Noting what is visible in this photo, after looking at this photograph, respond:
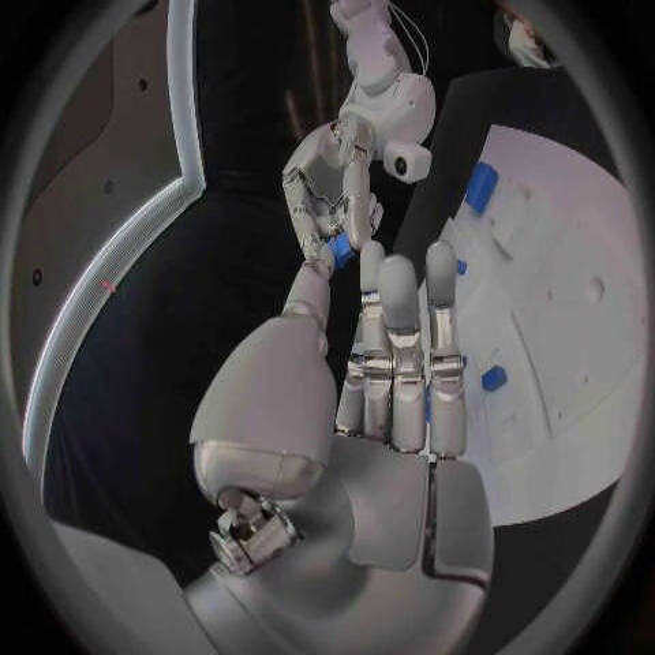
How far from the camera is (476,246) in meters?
0.226

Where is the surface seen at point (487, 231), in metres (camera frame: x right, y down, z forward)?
(0.236, -0.115, 0.203)

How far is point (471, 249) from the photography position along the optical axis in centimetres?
23.9

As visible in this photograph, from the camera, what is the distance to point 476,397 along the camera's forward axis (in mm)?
178

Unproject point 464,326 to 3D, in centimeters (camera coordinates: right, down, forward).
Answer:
(20.0, -0.1, 23.3)

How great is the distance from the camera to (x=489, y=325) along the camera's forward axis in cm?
18.3

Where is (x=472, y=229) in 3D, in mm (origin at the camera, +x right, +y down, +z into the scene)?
(240, -131, 240)

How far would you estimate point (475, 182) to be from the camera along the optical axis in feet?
0.608

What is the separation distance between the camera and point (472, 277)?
0.228m

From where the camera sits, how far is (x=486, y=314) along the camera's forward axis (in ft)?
0.627

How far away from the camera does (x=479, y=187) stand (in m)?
0.185

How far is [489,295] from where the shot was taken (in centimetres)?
19.1
